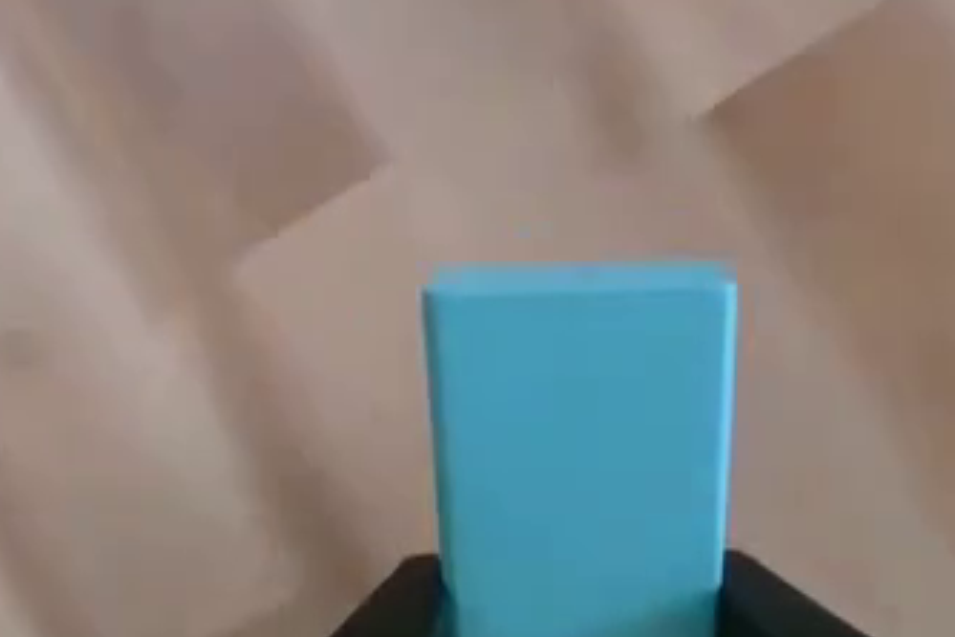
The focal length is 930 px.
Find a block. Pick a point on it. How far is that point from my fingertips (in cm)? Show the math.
Where the fingertips would meet: pixel (569, 594), depth ~ 10.9 cm
Block: pixel (580, 351), depth ~ 8.6 cm
Forward = object depth - fingertip depth = 8.6 - 10.9 = -2.3 cm
Right of the fingertips ~ -0.1 cm
Down from the fingertips ~ -2.6 cm
Distance = sqrt(forward**2 + right**2 + down**2) = sqrt((-2.3)**2 + (-0.1)**2 + (-2.6)**2) = 3.5 cm
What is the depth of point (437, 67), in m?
0.142
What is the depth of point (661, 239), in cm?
14.1
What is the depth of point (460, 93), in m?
0.142
